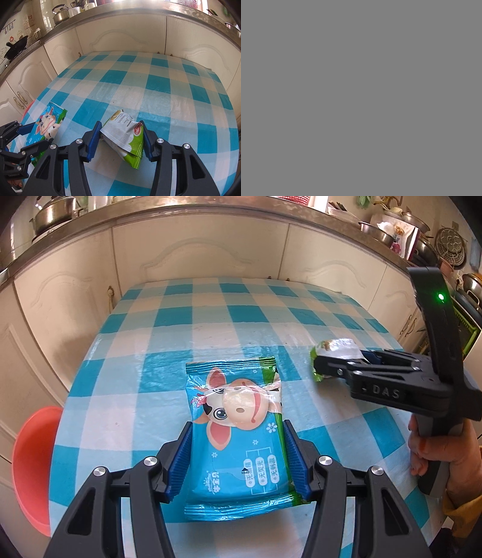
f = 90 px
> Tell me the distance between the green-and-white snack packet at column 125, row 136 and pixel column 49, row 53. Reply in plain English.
Going straight from the green-and-white snack packet at column 125, row 136 to pixel column 49, row 53 covers 80.2 cm.
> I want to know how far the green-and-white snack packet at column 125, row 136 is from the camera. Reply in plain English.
The camera depth at the green-and-white snack packet at column 125, row 136 is 9.5 cm.
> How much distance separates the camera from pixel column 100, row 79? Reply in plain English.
From the look of it, pixel column 100, row 79 is 22.7 cm from the camera.
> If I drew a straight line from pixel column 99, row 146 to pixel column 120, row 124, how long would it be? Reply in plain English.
Pixel column 99, row 146 and pixel column 120, row 124 sit about 5.2 cm from each other.
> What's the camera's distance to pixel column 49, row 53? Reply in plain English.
In this image, the depth of pixel column 49, row 53 is roughly 49.7 cm.
